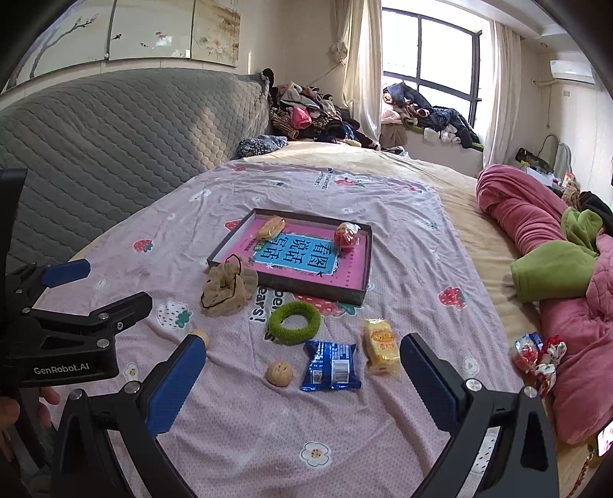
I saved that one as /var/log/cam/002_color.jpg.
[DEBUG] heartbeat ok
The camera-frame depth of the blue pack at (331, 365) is twenty-seven centimetres.
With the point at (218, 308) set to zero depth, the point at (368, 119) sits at one hundred seventy-one centimetres.
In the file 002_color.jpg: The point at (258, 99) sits one hundred thirty-nine centimetres from the camera.
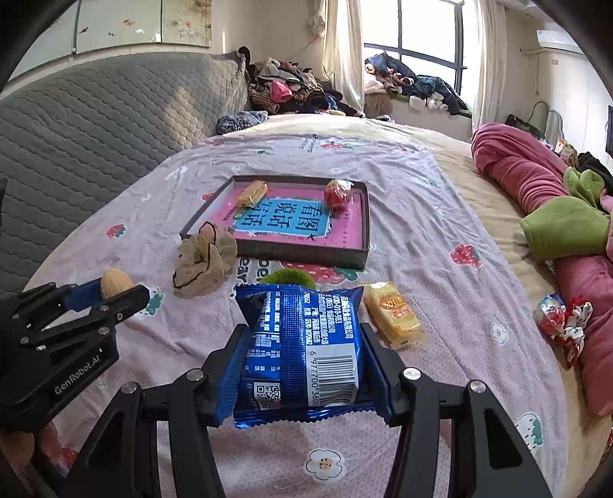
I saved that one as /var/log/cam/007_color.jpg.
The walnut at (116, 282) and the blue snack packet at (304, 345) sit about fifteen centimetres from each other.
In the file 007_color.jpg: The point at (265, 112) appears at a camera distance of one hundred thirty-three centimetres.
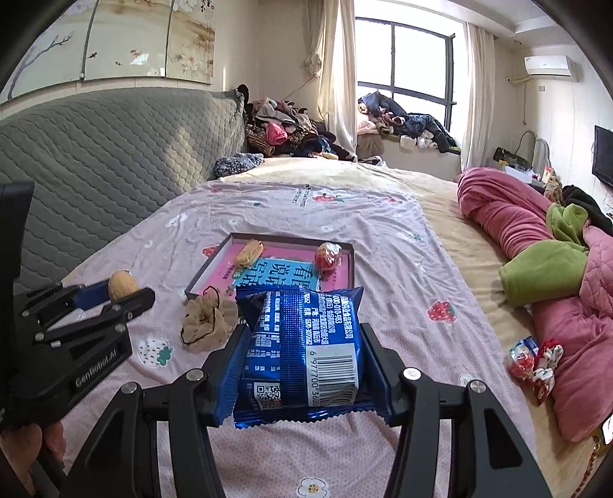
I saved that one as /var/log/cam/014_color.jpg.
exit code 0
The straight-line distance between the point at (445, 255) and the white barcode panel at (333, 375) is sixty centimetres.
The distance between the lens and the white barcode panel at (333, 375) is nine centimetres.
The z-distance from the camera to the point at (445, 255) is fifty-six centimetres.
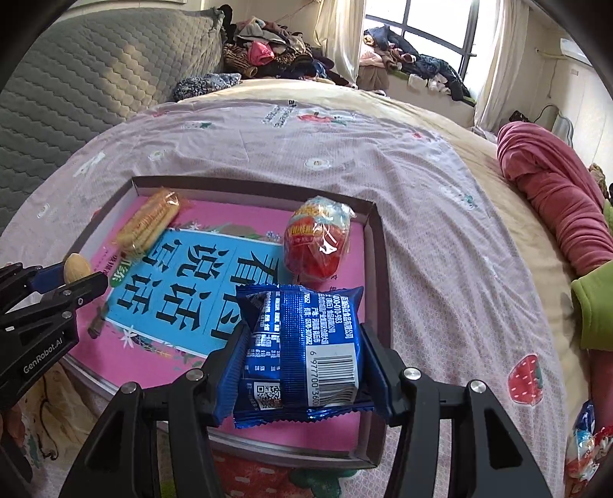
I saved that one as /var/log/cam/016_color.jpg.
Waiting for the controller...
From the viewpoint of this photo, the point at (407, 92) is one hundred seventy-seven centimetres away.
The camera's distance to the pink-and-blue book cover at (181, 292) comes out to eighteen centimetres.
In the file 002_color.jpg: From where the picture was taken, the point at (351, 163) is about one hundred fourteen centimetres away.
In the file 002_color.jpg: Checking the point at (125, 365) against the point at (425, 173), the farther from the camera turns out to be the point at (425, 173).
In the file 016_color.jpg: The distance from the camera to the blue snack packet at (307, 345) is ten centimetres.
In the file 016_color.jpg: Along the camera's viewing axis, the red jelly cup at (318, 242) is sixteen centimetres out.
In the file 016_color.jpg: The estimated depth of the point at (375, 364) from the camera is eight centimetres.
